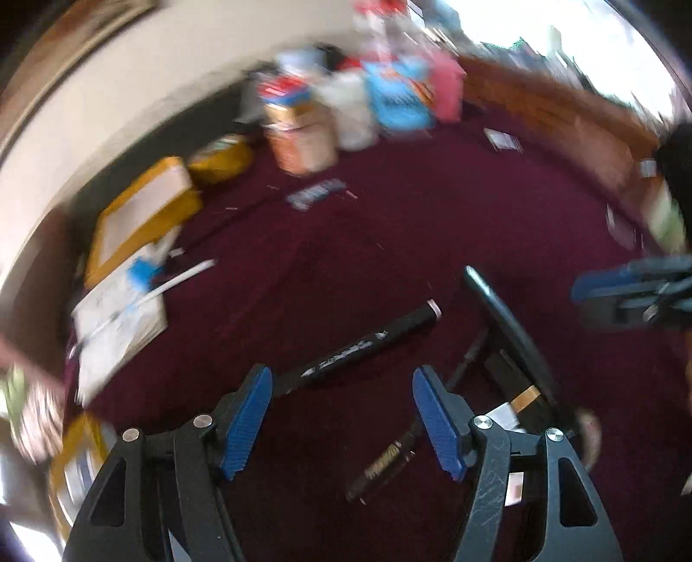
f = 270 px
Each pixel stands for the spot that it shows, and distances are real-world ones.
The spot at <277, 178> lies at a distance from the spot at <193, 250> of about 15.7 cm.
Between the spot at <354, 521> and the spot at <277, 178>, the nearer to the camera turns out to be the spot at <354, 521>.
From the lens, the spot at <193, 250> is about 29.7 cm away.
